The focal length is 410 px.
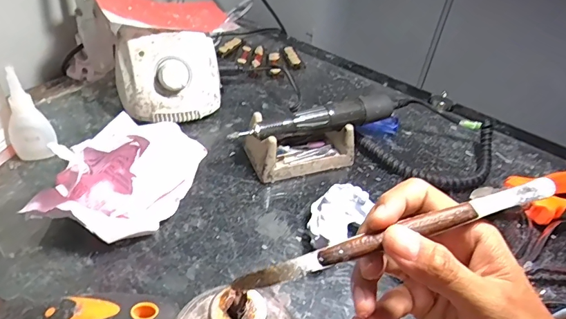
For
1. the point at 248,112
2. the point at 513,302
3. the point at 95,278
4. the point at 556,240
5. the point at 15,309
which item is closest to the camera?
the point at 513,302

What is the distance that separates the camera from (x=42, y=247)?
1.004ft

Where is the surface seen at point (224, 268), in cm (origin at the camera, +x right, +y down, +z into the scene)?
(-4.4, 8.2, 30.8)

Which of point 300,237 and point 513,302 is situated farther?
point 300,237

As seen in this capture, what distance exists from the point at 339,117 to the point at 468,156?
0.163 metres

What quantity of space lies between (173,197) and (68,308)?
0.404ft

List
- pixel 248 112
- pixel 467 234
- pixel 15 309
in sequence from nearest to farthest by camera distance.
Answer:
pixel 467 234 → pixel 15 309 → pixel 248 112

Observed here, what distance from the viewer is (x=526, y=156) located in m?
0.458

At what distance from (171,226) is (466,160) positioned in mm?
317

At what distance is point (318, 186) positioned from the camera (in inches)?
15.31

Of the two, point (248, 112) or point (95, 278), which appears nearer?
point (95, 278)

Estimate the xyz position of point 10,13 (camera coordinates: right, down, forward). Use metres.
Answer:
(-0.294, -0.157, 0.433)

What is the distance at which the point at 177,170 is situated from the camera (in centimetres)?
36.9

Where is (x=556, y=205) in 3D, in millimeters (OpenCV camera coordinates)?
(245, 41, 367)

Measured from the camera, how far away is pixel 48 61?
481 millimetres

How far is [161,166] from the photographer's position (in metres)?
0.363

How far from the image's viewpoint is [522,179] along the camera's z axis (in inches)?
15.41

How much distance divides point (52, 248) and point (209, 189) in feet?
0.433

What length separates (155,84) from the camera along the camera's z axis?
0.409 m

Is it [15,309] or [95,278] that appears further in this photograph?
[95,278]

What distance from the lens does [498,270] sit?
7.93 inches

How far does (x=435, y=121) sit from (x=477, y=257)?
0.316 metres

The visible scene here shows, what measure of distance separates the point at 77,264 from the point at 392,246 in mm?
234
